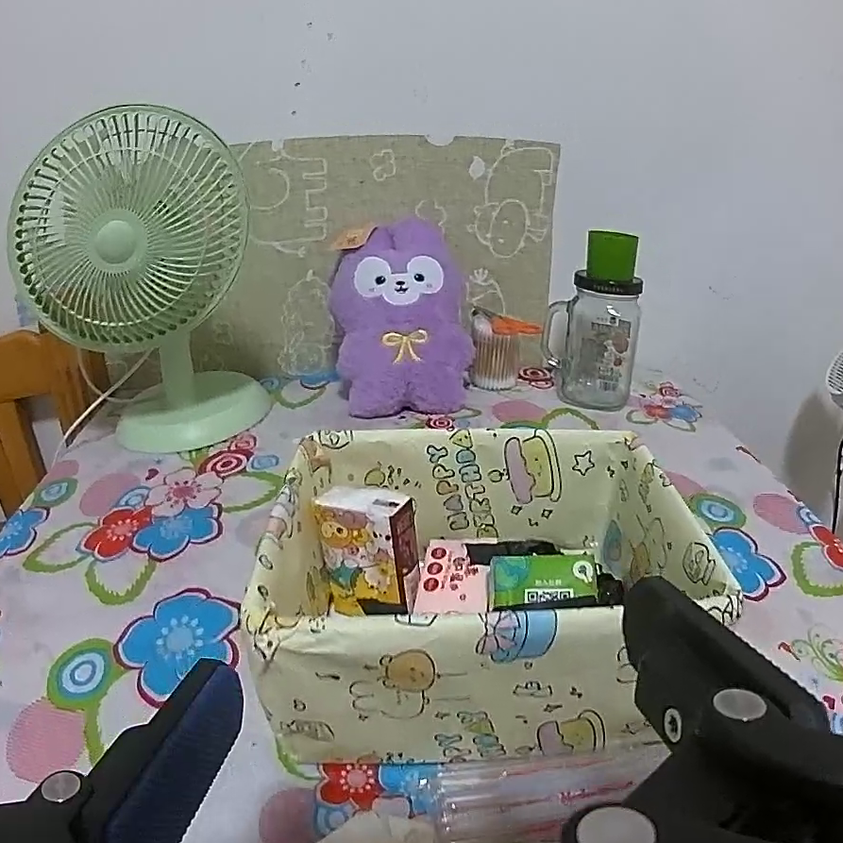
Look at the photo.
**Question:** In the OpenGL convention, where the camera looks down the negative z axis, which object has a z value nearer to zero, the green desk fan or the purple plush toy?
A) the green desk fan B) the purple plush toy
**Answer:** A

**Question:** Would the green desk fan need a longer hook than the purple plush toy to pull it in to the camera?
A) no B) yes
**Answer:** A

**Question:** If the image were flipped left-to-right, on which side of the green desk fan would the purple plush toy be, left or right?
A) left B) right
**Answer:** A

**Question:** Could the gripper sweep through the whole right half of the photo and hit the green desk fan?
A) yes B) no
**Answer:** B

